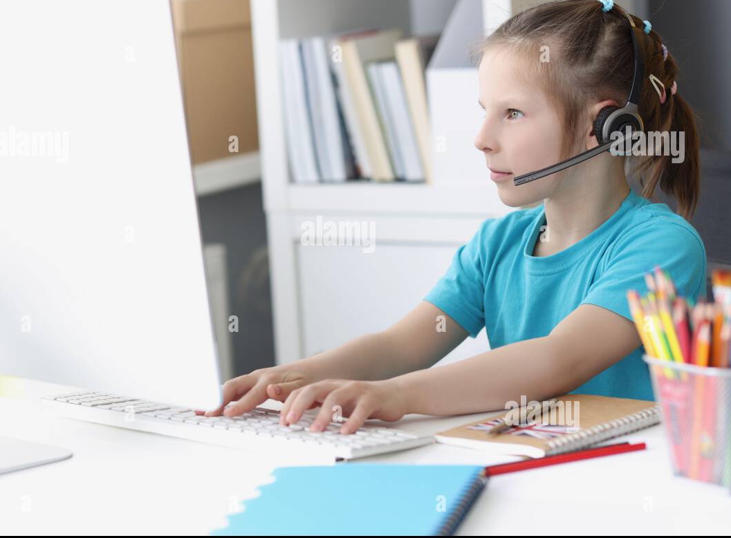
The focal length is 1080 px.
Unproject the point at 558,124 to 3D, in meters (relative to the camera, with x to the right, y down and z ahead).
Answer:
(0.21, -0.16, 1.21)

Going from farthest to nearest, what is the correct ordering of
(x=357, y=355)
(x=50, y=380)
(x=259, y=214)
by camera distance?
(x=259, y=214) → (x=357, y=355) → (x=50, y=380)

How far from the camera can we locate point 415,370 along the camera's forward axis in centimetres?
128

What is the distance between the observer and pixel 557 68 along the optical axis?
1.21 meters

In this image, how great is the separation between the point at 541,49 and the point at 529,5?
56cm

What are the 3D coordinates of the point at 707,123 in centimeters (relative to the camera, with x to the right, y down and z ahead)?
(62, -26, 197)

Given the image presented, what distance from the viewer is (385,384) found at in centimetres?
96

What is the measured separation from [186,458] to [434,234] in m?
1.10

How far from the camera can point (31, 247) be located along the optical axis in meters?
0.84

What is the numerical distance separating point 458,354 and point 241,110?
1.06 meters

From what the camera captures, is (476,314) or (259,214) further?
(259,214)

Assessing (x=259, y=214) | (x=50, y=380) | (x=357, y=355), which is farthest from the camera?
(x=259, y=214)

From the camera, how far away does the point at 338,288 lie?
205 centimetres

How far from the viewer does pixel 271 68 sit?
2007 millimetres

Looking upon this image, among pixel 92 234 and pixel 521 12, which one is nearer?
pixel 92 234

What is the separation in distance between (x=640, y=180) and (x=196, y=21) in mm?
1486

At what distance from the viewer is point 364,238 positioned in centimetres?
200

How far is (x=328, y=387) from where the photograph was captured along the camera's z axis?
3.10 ft

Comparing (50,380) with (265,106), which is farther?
(265,106)

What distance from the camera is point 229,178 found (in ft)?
8.57

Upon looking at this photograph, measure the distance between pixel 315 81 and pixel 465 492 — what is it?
53.7 inches

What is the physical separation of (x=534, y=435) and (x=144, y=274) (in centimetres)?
34

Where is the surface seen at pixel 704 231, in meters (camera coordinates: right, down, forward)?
(0.41, -0.05, 1.31)
